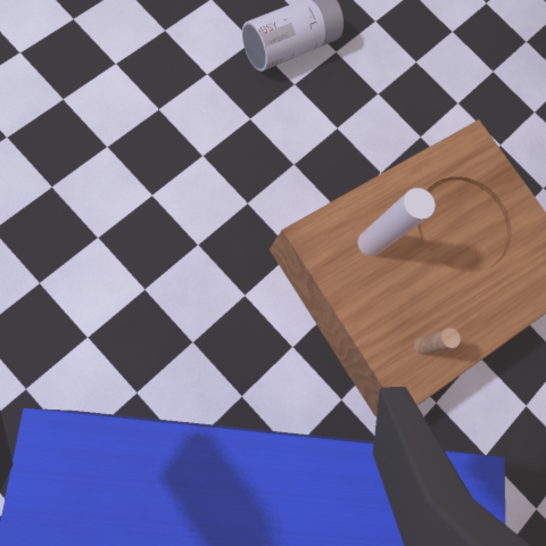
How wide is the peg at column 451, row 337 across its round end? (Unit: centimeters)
0.8
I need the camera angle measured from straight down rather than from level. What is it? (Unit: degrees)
18
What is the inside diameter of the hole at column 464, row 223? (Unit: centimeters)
4.9
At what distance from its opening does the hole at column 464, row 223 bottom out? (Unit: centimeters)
0.4
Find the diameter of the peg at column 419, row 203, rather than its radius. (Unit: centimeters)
1.2
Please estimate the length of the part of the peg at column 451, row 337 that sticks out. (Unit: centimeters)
2.6
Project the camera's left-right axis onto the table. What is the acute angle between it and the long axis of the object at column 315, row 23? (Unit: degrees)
31
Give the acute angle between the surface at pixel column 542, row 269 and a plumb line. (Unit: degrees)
90
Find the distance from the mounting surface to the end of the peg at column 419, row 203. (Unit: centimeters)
5.1
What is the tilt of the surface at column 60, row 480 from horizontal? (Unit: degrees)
0
